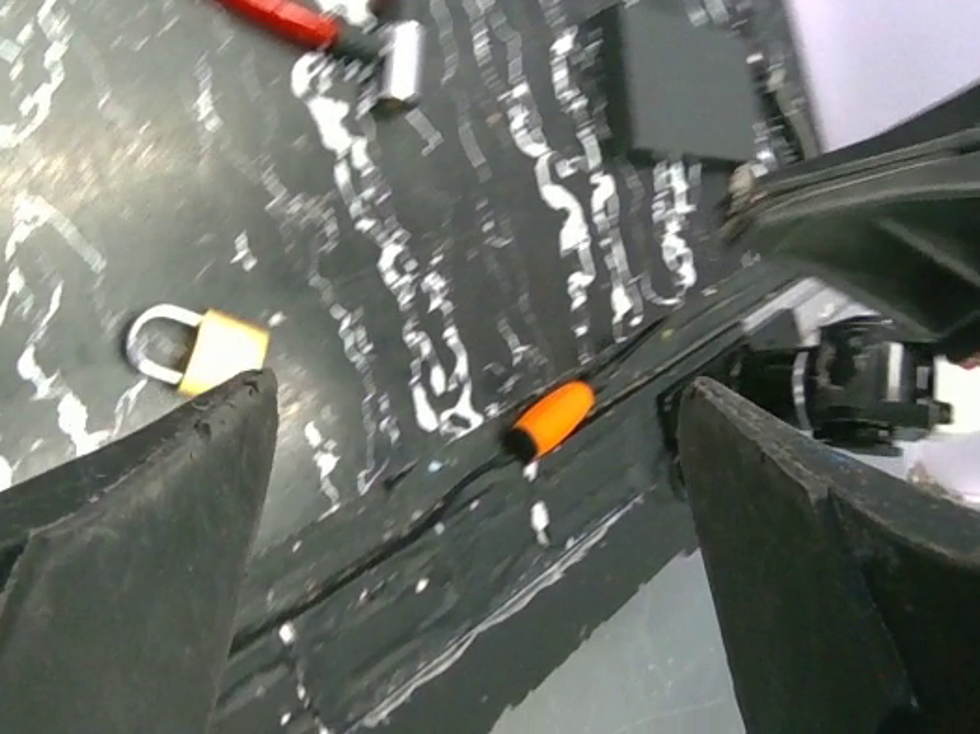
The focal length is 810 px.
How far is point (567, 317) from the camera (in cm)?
51.2
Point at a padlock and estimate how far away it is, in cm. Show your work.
Pixel: (230, 341)
Edges: (178, 391), (209, 311)
Apparent size = √((209 - 178)² + (391 - 311)²) = 86 px
Actual size ≈ 3.6 cm
Distance = focal length × actual size / apparent size = 810 × 3.6 / 86 = 33.9 cm
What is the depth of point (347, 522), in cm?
39.8
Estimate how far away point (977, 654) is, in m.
0.059
